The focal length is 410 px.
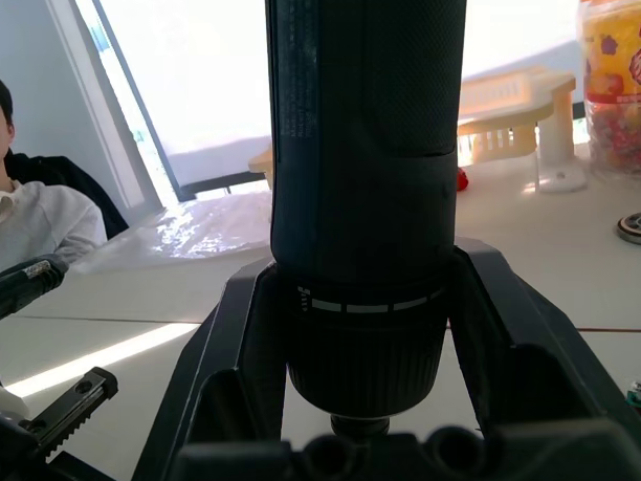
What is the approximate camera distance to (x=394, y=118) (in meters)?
0.067

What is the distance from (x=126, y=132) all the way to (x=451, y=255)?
1216 mm

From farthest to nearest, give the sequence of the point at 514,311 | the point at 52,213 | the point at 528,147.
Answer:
the point at 52,213, the point at 528,147, the point at 514,311

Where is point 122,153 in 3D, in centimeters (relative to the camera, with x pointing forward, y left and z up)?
(114.3, 55.5, 24.2)

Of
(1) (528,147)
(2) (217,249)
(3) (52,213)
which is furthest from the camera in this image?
(3) (52,213)

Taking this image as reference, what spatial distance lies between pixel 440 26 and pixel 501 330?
49 mm

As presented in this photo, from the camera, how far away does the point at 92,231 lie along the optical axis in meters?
0.921

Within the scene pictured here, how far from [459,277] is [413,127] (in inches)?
1.22

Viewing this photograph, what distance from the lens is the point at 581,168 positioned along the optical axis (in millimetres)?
455

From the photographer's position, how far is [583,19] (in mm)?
393

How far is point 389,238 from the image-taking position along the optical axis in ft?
0.238

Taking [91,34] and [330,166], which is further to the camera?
[91,34]

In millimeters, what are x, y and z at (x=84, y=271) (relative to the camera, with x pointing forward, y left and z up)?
(657, 380, -51)

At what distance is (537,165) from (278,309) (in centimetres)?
44.5

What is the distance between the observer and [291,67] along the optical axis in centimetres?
6.8

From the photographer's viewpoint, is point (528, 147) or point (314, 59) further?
point (528, 147)

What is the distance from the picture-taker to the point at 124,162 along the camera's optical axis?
1.150 meters

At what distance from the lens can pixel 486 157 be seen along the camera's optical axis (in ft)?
1.426

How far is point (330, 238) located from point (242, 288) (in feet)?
0.067

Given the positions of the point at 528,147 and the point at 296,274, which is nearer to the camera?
the point at 296,274

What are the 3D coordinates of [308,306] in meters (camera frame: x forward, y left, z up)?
(0.079, 0.002, -0.013)

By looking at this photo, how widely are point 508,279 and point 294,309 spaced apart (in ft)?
0.132

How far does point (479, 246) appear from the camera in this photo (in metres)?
0.085
